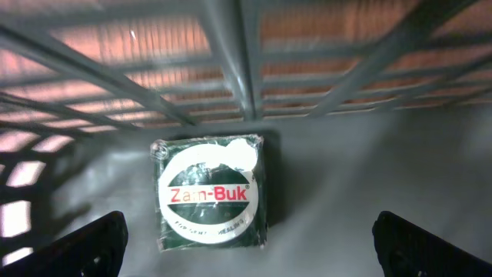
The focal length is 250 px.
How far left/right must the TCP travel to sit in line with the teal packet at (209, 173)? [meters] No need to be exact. Just about 0.02 meters left.
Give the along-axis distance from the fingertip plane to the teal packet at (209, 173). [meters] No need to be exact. Approx. 0.05 meters.
